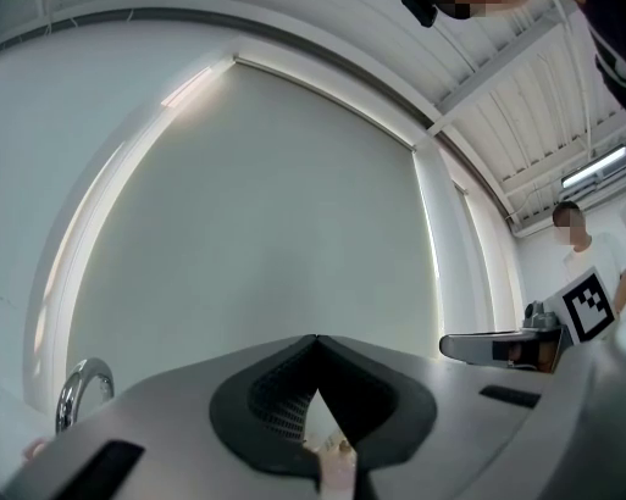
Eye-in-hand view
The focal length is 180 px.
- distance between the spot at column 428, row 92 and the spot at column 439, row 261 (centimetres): 155.3
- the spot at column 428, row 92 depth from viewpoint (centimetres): 119.5
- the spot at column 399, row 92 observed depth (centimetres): 111.5
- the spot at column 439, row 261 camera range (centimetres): 108.4
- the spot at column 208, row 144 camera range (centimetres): 59.7
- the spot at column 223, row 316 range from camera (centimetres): 46.3
